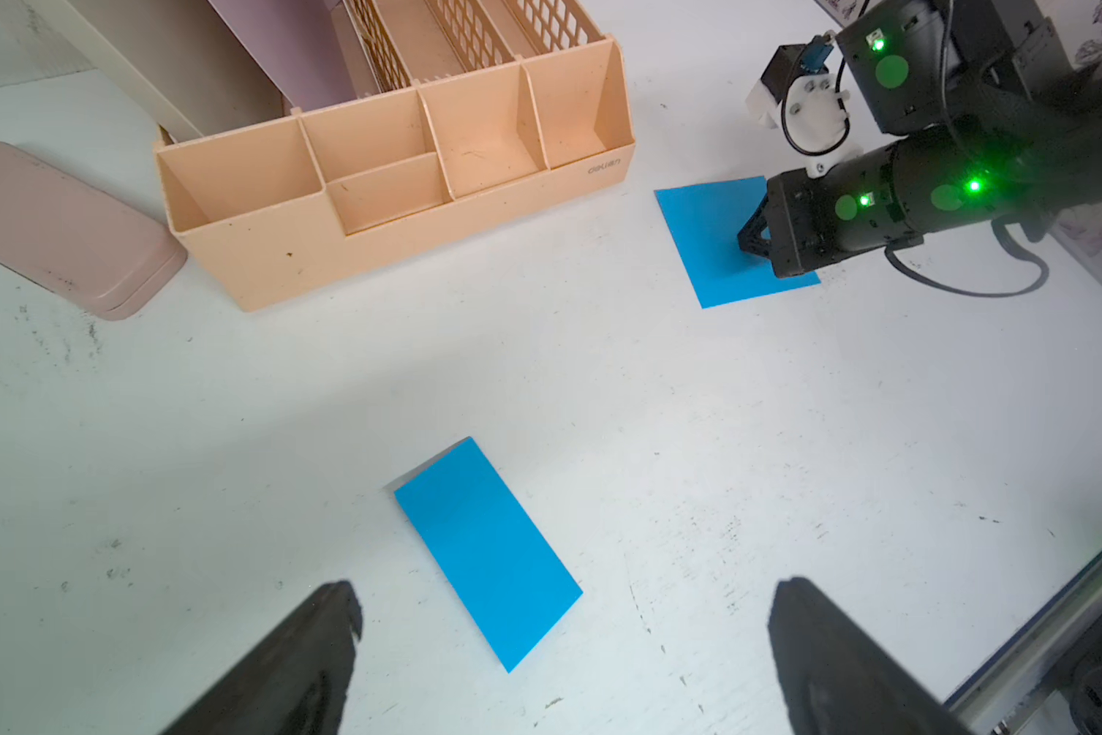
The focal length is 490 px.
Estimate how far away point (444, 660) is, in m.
0.283
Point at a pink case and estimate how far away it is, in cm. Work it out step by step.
Position in the image: (53, 228)
Opposite edges: (23, 275), (75, 178)
Apparent span = √((75 − 23)² + (275 − 178)²) = 110 px
Real span ≈ 7.3 cm
Depth = focal length × real span ÷ apparent span = 490 × 7.3 ÷ 110 = 32.5 cm
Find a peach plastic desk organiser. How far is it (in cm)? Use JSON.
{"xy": [311, 197], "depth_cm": 29.7}
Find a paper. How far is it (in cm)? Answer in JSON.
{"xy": [515, 588], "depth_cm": 30.1}
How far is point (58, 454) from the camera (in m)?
0.302
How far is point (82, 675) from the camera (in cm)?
26.0
